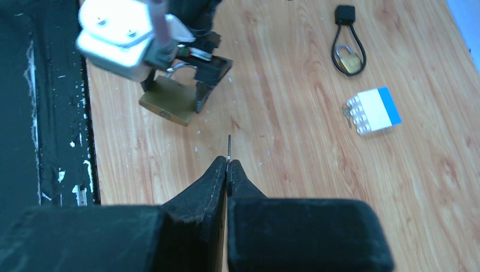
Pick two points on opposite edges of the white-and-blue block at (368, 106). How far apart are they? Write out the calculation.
Physical size: about 6.6 cm
Edges: (363, 91), (377, 130)
Size in the image = sqrt((377 - 363)^2 + (130 - 91)^2) = 41 px
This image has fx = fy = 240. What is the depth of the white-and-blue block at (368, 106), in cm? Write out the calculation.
Distance from the camera = focal length * physical size / size in the image = 240 * 6.6 / 41 = 38.6 cm
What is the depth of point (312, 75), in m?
0.419
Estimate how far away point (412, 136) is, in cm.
42.0
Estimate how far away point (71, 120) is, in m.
0.342
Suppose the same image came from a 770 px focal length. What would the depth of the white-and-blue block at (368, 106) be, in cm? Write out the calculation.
Distance from the camera = focal length * physical size / size in the image = 770 * 6.6 / 41 = 124.0 cm
